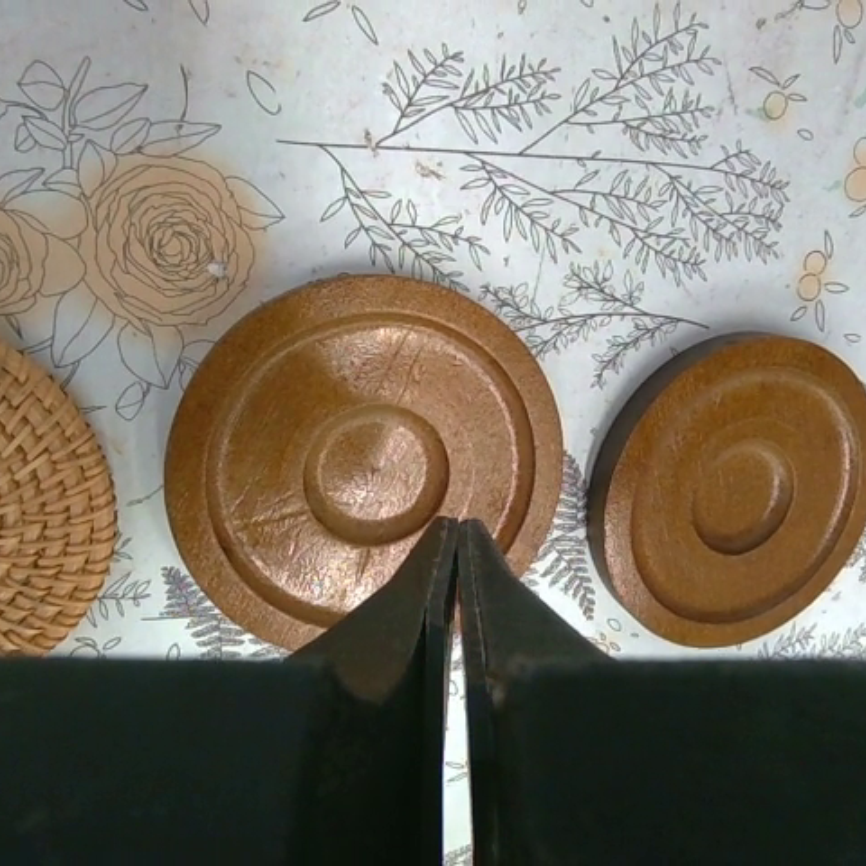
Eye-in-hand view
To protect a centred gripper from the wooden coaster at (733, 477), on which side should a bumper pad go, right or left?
right
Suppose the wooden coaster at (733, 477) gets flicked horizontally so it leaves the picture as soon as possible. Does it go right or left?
right
